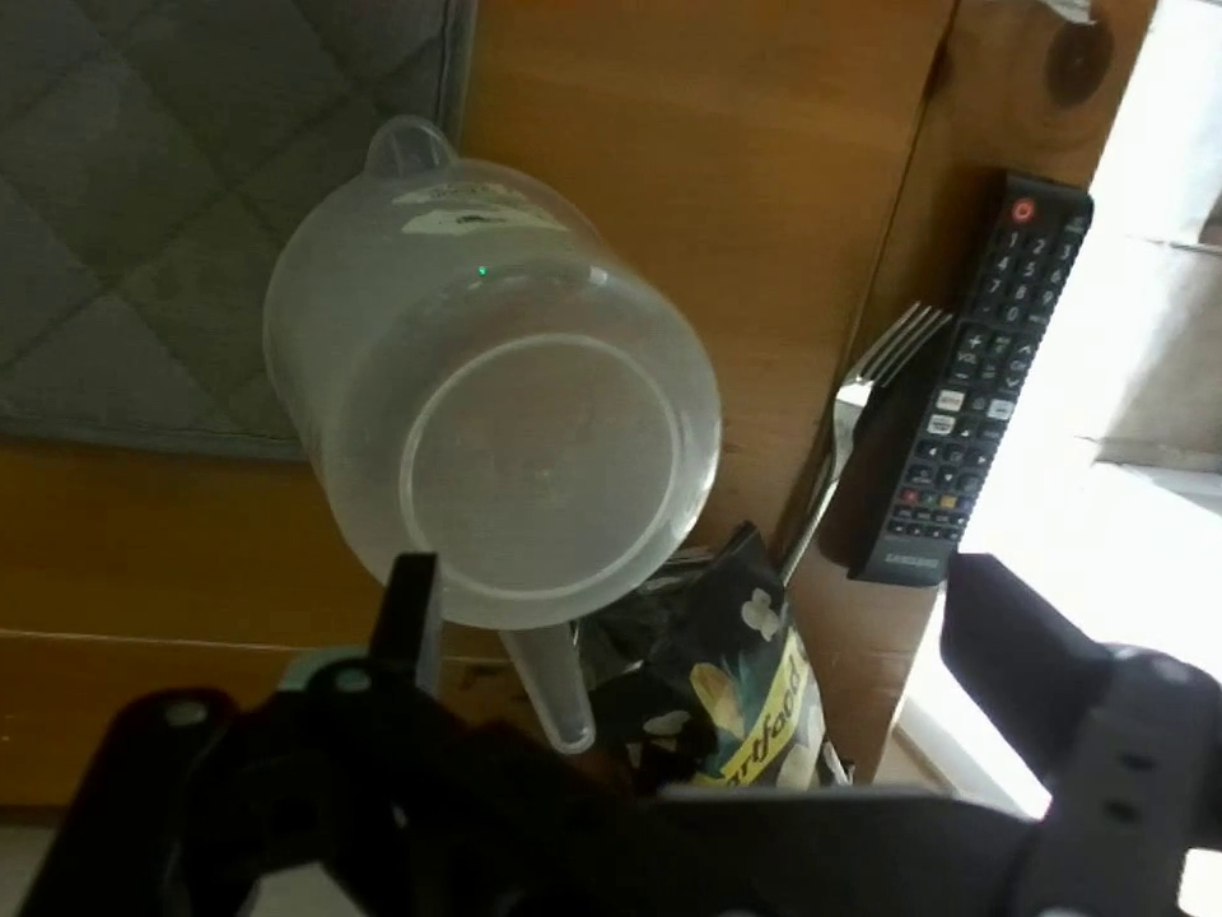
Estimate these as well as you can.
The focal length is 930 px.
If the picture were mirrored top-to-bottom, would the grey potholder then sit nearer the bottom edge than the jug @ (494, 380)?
yes
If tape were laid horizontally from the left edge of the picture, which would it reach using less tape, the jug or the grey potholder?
the grey potholder
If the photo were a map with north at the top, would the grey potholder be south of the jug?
no
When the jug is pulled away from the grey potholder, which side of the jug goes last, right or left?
left
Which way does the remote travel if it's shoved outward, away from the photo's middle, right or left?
right
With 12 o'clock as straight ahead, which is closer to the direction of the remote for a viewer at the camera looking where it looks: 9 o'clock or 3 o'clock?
3 o'clock
